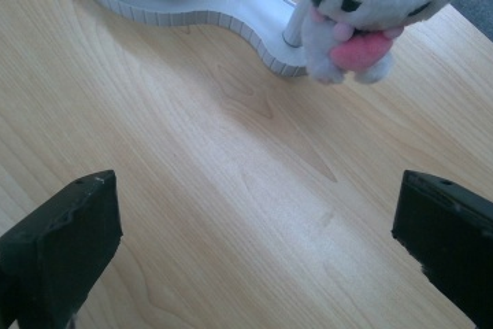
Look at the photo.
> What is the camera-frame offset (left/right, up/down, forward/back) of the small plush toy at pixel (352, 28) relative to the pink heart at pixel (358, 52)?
Left by 0.2 inches, up by 0.4 inches, back by 0.2 inches
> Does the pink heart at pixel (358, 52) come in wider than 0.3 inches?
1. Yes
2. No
1
